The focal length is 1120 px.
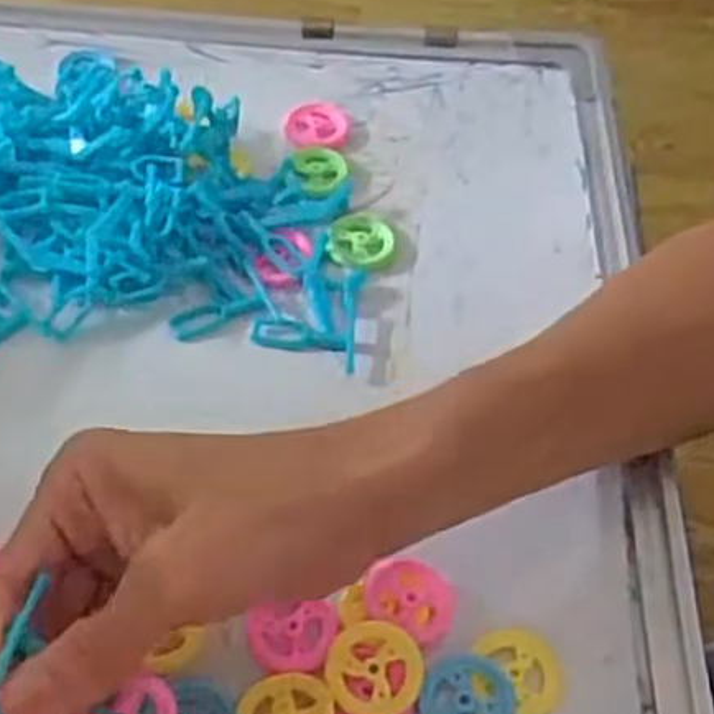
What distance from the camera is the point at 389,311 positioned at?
0.453 m

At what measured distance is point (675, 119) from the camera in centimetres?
133.7

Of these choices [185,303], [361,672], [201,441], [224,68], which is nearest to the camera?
[201,441]

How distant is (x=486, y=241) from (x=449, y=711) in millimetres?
213

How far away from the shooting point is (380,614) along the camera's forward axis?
366 millimetres

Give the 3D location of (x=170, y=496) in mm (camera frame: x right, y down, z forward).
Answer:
(-50, 37, 299)

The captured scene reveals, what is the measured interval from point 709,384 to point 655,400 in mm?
25

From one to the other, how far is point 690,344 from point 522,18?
3.836 ft

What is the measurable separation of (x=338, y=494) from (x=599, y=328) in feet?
0.395

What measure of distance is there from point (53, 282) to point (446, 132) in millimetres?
200

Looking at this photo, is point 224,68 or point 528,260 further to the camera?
point 224,68

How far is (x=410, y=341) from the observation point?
44.6 cm

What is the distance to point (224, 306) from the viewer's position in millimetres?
449

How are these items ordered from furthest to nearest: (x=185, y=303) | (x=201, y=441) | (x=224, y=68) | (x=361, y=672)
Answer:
(x=224, y=68), (x=185, y=303), (x=361, y=672), (x=201, y=441)

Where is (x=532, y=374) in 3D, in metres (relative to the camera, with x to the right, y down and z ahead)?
(0.055, 0.005, 0.355)

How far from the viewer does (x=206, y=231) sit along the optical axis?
0.458 m

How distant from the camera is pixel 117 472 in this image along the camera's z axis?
30.3 centimetres

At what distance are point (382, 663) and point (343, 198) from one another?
0.216 meters

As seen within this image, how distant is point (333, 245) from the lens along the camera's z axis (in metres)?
0.473

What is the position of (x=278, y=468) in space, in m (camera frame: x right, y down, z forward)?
(-0.022, 0.031, 0.310)

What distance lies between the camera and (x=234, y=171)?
48.7cm

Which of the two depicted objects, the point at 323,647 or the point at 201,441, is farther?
the point at 323,647
